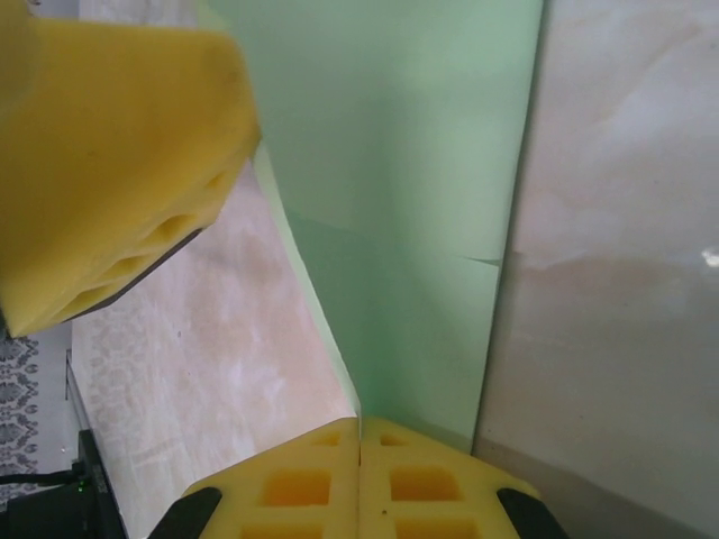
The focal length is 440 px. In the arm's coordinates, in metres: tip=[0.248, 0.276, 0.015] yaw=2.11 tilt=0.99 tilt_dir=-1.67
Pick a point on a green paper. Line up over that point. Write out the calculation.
Green paper: at (393, 101)
Spot straight below the gripper: (389, 434)
Error right in the image ≈ 0.013 m
Error up in the image ≈ 0.069 m
Image right, in the arm's axes = (cos(yaw), sin(yaw)) = (cos(2.11), sin(2.11)) = (-0.513, 0.858)
Image up, in the arm's axes = (-sin(yaw), cos(yaw)) = (-0.858, -0.513)
Move = error right * image right + error up * image up = 0.013 * (-0.513, 0.858) + 0.069 * (-0.858, -0.513) = (-0.066, -0.024) m
Target = tip + move = (0.248, 0.276) + (-0.066, -0.024) = (0.182, 0.252) m
Distance to move = sqrt((-0.066)^2 + (-0.024)^2) = 0.070 m
Lined up before the move (within 0.02 m)? 0.070 >= 0.02, so no
